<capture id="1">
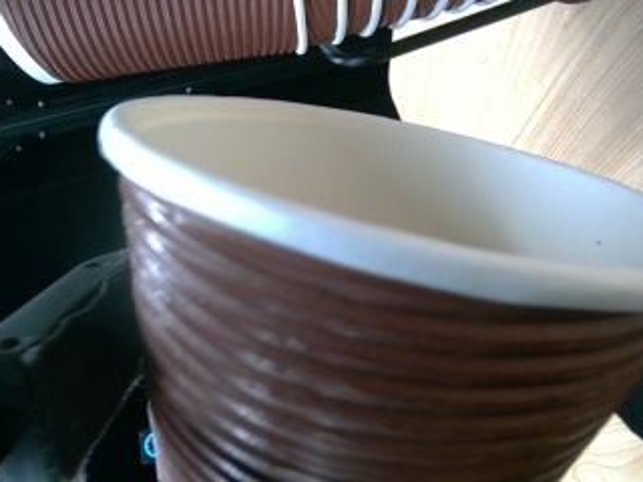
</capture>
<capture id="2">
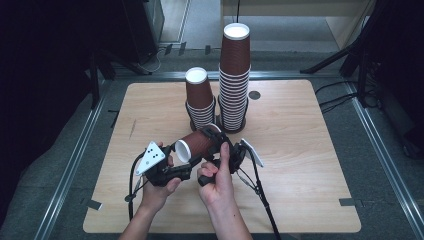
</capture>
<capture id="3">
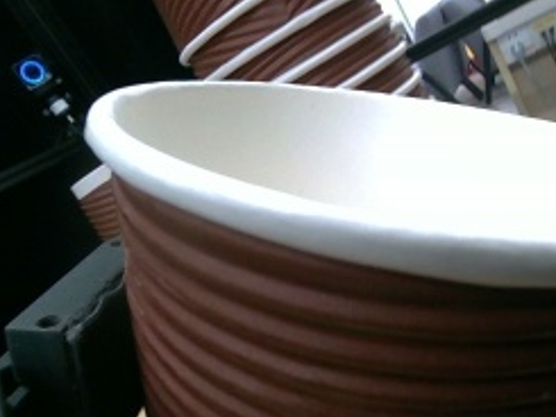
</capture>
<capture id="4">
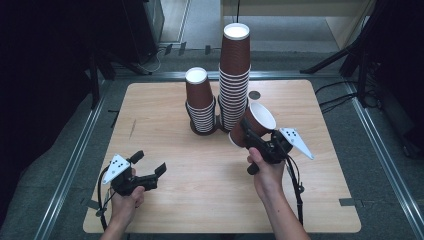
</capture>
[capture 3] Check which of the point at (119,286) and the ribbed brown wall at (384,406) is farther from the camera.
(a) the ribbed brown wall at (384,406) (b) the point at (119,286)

b

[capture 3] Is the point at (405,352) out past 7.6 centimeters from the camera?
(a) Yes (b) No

b

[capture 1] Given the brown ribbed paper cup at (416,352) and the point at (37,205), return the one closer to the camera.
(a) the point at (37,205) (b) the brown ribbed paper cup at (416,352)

b

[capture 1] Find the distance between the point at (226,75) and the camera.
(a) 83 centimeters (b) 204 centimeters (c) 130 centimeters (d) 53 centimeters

c

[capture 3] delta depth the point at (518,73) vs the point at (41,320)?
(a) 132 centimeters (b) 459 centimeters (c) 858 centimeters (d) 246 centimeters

a

